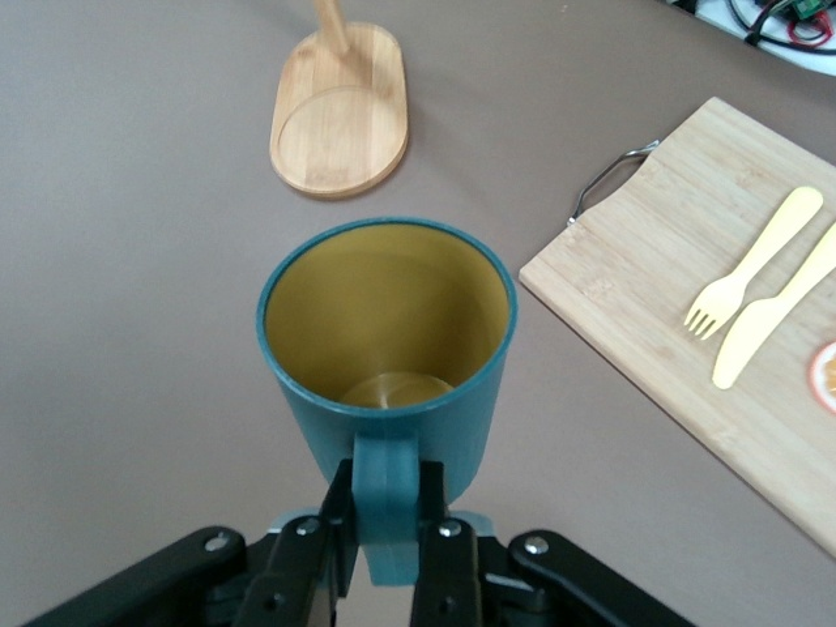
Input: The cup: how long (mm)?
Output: My estimate is 108 millimetres.
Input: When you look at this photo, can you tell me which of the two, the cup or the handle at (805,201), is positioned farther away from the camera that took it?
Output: It would be the handle.
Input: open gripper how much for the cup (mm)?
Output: I'd say 71 millimetres.
